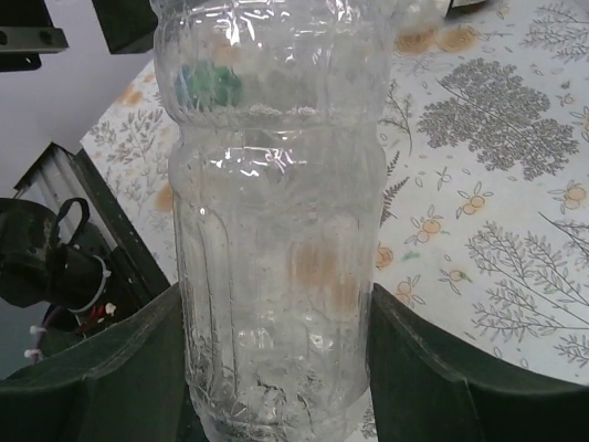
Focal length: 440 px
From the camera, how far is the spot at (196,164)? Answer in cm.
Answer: I'd estimate 11.2 cm.
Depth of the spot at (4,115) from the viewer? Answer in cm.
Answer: About 62.1 cm from the camera.
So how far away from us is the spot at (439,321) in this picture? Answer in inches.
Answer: It's roughly 11.6 in from the lens.
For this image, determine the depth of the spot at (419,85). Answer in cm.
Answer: That's 39.1 cm.
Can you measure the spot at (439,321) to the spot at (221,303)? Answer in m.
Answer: They're about 0.218 m apart.
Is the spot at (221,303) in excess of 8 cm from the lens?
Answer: yes
